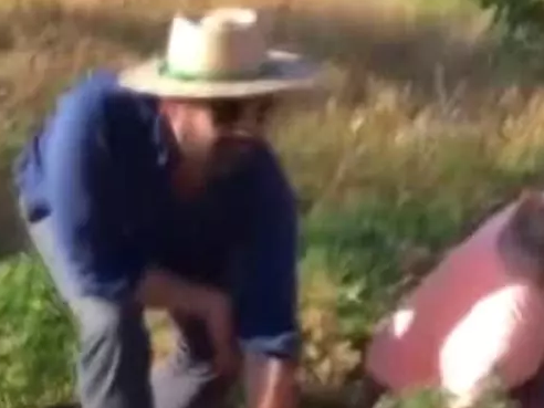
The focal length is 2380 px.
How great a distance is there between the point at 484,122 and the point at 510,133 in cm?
35

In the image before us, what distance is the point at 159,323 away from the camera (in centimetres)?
564

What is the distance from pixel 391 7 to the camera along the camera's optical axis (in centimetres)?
955

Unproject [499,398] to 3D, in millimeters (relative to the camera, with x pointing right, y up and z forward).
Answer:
(414, -355, 4335)

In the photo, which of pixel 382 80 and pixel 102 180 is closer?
pixel 102 180

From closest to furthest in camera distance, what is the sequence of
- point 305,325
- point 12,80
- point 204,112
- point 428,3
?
point 204,112 < point 305,325 < point 12,80 < point 428,3

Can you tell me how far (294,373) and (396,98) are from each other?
11.3 ft

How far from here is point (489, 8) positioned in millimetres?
6648

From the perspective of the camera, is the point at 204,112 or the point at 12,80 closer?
the point at 204,112

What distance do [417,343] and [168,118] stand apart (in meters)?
0.66

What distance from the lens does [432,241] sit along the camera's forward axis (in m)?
6.09

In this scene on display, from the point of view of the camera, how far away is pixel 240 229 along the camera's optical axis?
15.2ft

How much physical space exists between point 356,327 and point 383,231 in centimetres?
67

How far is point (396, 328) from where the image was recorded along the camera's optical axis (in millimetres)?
4735

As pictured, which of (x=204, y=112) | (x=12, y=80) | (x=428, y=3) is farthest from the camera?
(x=428, y=3)

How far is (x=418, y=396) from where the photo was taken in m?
4.20

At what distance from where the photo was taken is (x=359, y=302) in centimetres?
547

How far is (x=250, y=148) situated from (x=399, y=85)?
3.69 metres

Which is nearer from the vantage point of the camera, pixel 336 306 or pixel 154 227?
pixel 154 227

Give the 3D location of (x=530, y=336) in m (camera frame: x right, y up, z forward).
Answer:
(0.48, -0.25, 4.44)

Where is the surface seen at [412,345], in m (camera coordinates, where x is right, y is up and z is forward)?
(0.28, -0.28, 4.66)

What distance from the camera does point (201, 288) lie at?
4.74 metres

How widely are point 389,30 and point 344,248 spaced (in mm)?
3356
